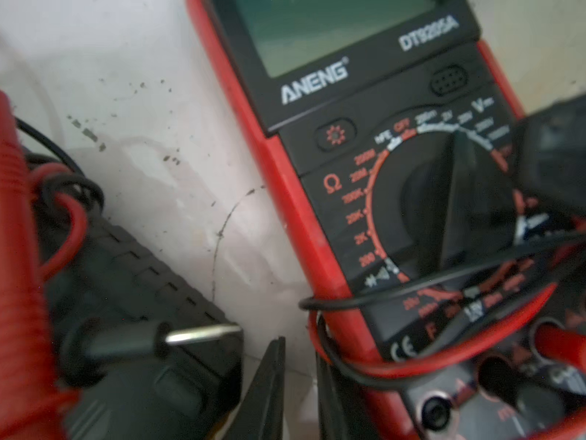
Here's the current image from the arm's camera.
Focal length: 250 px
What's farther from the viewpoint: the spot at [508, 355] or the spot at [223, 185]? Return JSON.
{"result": "spot at [223, 185]"}
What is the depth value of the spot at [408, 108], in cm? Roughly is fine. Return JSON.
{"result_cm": 7}
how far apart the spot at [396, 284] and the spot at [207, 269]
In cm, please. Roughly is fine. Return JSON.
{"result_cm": 7}
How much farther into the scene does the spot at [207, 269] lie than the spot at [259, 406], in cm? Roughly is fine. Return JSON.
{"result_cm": 4}
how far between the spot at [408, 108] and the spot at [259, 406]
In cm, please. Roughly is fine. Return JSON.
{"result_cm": 9}
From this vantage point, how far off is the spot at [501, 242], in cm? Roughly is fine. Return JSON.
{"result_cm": 7}
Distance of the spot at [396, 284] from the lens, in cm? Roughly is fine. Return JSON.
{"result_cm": 7}
